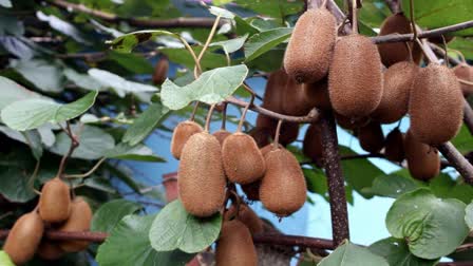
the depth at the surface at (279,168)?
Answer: That's 79.9 cm.
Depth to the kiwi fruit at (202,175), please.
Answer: Approximately 77.0 cm.
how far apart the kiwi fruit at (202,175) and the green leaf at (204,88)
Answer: Just about 7.7 cm.
